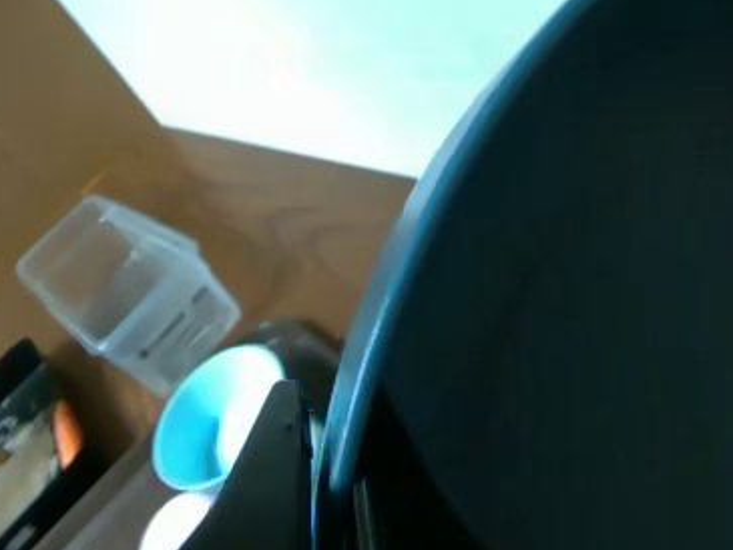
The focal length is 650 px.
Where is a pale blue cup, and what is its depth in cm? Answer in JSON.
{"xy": [215, 402], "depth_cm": 53.5}
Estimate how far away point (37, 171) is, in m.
1.112
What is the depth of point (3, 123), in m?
1.067
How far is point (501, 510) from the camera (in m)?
0.121
